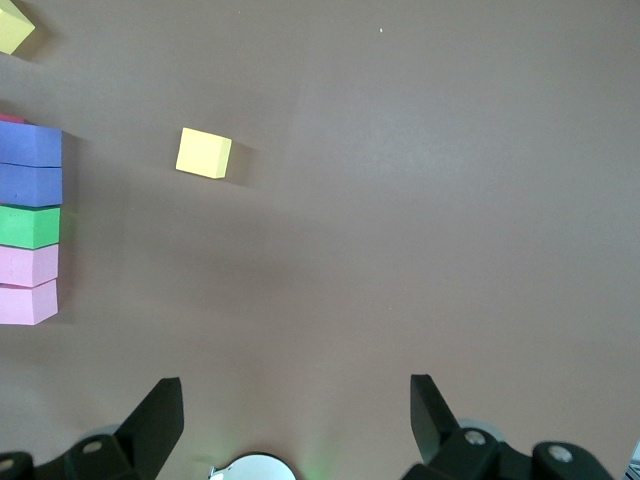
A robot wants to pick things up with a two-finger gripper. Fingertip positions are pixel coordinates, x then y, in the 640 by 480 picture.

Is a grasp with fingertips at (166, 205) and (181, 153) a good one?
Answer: No

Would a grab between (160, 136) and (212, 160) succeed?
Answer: No

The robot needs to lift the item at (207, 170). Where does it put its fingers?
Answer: [[205, 128], [205, 179]]

